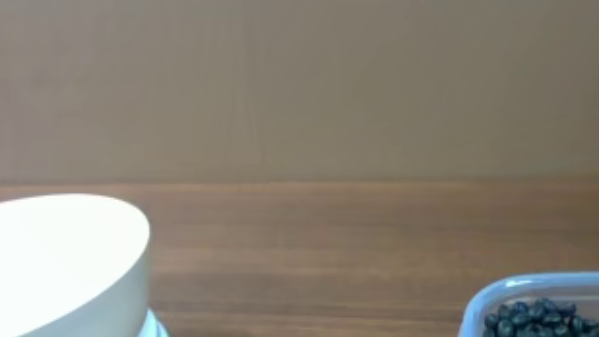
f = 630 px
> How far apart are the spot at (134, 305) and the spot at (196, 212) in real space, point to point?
approx. 28.7 cm
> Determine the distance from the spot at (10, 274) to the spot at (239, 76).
approx. 29.6 cm
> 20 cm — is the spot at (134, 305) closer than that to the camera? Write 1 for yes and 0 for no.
0
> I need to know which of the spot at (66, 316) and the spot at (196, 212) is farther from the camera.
the spot at (196, 212)
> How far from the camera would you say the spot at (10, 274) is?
approx. 42.1 cm
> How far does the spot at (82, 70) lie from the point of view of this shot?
approx. 68.0 cm
